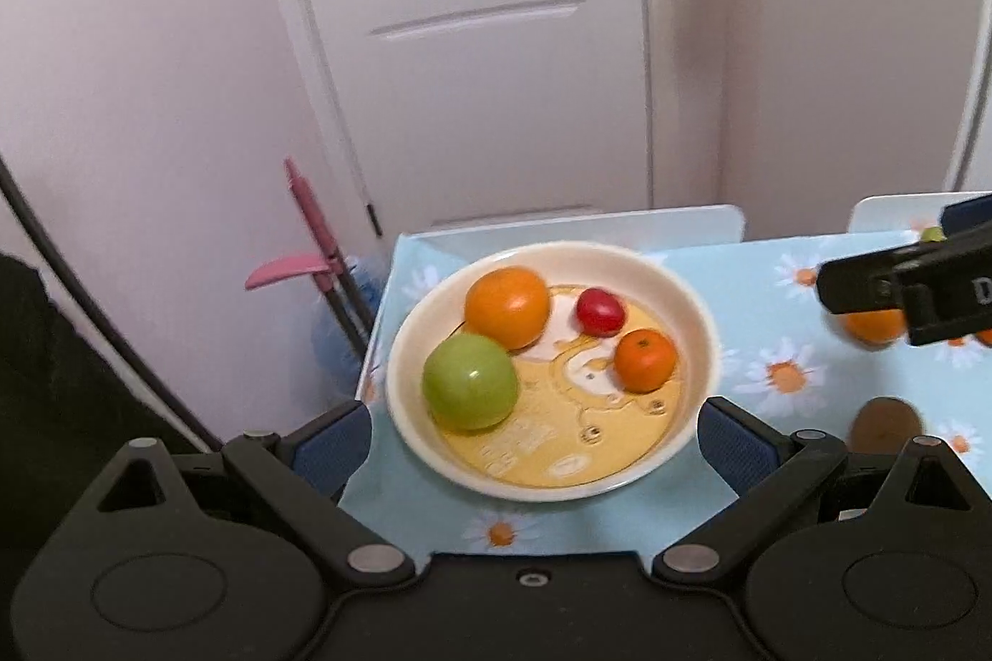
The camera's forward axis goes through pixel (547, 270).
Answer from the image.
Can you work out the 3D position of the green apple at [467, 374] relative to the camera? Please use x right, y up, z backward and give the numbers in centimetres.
[-3.6, -4.9, -28.5]

